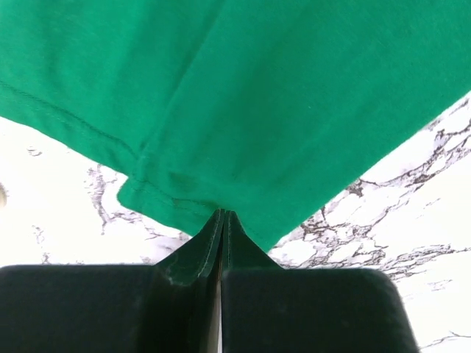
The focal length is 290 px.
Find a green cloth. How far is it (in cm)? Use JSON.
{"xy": [247, 107], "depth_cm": 14.2}
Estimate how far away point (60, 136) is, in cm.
16.5
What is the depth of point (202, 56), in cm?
12.8
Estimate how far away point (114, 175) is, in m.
0.19
